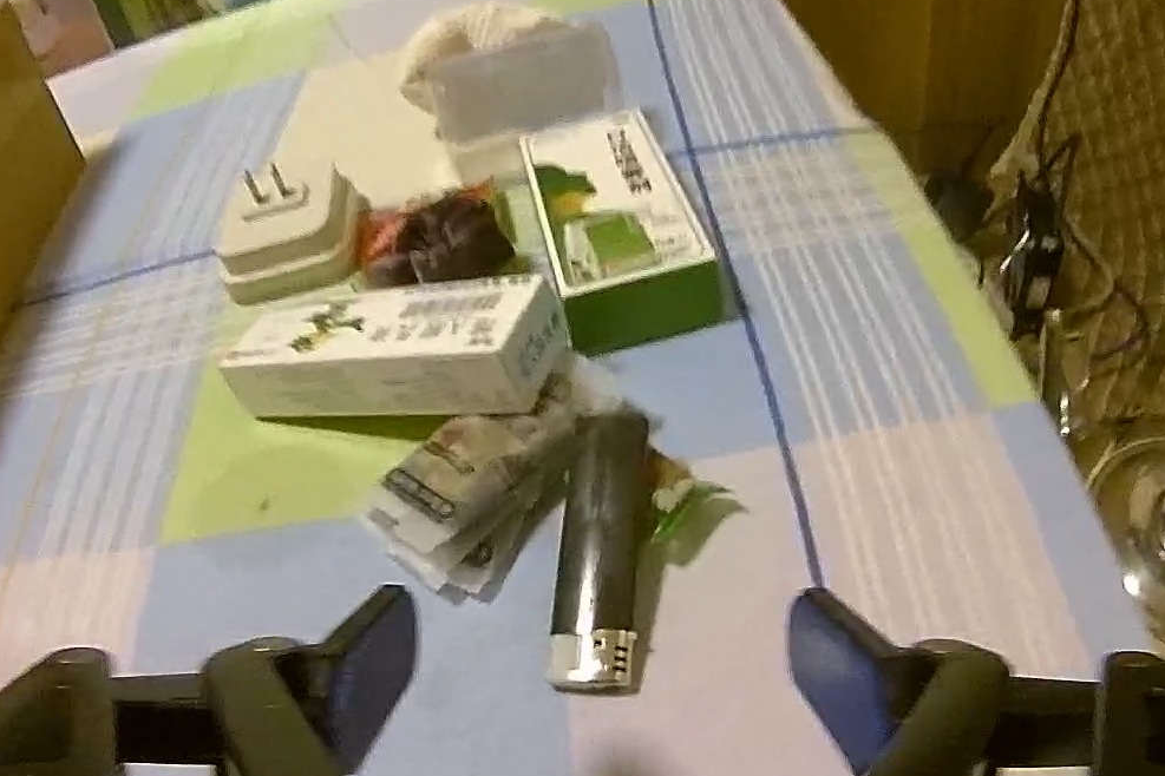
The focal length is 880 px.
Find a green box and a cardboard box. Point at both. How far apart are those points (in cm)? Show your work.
Green box: at (633, 261), depth ≈ 30.4 cm
Cardboard box: at (475, 346), depth ≈ 26.0 cm
Difference in the image plane ≈ 5.8 cm
Depth difference = 30.4 − 26.0 = 4.4 cm
Total distance = √(difference in the image plane² + depth difference²) = √(5.8² + 4.4²) = 7.3 cm
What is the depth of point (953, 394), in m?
0.283
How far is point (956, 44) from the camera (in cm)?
85.4
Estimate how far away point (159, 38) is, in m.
0.616
